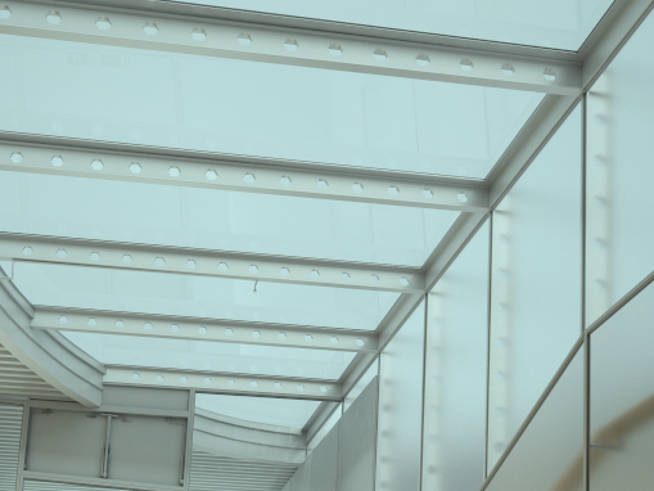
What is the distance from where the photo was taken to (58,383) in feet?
41.3

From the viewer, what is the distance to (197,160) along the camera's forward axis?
9.29 m

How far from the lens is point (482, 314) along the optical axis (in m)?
9.48

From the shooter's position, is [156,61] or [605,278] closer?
[605,278]

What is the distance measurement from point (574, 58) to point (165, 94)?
287 cm

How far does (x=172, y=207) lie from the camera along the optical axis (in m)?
10.1

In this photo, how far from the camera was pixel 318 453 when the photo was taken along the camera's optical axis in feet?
45.4

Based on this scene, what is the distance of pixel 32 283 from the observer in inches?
451

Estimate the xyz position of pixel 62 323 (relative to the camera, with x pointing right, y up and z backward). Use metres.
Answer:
(-2.94, -0.83, -12.43)

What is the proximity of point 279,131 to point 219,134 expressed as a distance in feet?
1.52

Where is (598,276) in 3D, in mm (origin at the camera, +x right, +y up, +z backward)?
(1744, -213, -7388)

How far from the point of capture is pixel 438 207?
968 centimetres

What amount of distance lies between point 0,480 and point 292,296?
424 cm

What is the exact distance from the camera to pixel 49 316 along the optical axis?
474 inches

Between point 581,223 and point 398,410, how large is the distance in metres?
4.23

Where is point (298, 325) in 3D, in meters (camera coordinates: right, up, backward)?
(-0.31, -0.87, -12.56)

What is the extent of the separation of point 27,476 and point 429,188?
20.4 ft

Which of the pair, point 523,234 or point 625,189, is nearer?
point 625,189

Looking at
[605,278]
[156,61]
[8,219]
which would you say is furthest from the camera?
[8,219]

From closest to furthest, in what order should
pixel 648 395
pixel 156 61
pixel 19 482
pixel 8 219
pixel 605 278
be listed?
pixel 648 395, pixel 605 278, pixel 156 61, pixel 8 219, pixel 19 482

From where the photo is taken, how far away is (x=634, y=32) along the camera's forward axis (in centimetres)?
765

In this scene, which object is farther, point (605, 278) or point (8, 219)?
point (8, 219)

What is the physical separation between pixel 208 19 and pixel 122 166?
1791 millimetres
